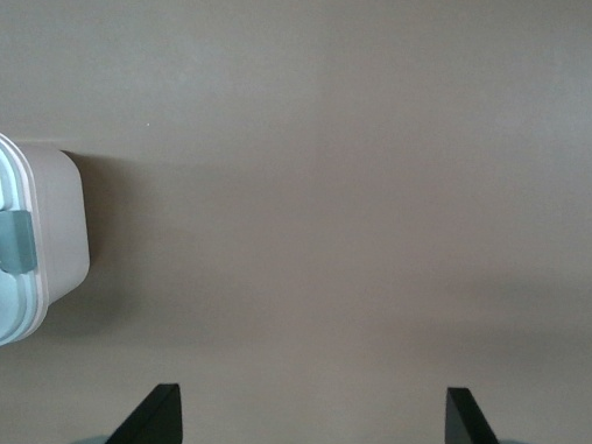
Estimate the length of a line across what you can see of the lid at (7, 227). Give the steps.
Physical span ≈ 21.2 cm
Endpoints: (7, 139), (7, 342)
Apparent span = 342 − 139 = 203 px
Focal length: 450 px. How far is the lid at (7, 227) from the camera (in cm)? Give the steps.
Distance = focal length × physical span ÷ apparent span = 450 × 21.2 ÷ 203 = 47.0 cm
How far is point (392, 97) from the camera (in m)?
0.572
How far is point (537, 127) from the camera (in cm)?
57.7
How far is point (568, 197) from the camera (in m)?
0.593
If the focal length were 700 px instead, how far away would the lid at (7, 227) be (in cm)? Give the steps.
Distance = focal length × physical span ÷ apparent span = 700 × 21.2 ÷ 203 = 73.1 cm
